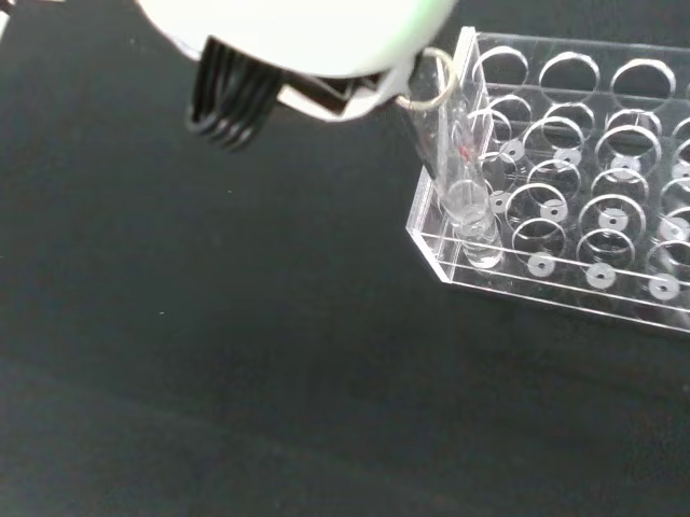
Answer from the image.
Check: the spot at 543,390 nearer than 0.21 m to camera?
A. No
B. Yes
A.
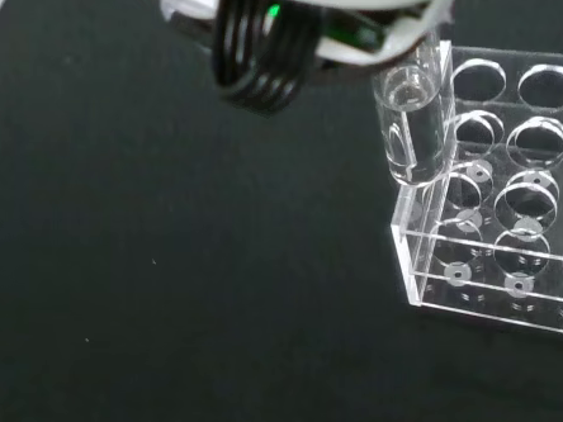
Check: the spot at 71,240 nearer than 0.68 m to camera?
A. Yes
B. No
A.
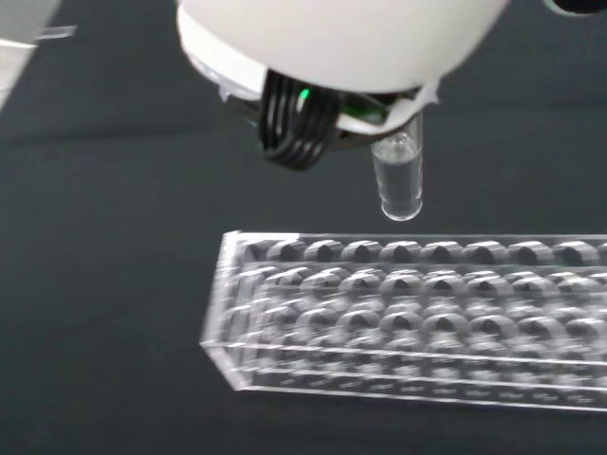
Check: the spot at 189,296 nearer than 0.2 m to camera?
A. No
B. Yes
A.
